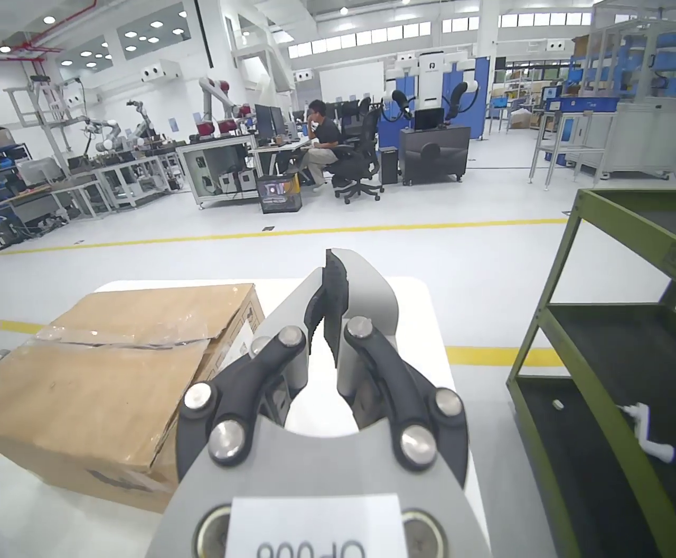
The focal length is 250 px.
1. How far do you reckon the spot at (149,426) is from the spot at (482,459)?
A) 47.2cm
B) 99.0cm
B
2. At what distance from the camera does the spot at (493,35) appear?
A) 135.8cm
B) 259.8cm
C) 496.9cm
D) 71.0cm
C
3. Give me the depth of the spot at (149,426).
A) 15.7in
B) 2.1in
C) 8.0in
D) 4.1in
C
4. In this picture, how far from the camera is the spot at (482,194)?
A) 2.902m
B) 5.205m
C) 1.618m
A
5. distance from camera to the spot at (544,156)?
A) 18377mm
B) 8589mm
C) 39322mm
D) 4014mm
D
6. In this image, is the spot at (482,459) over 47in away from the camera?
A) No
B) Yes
A
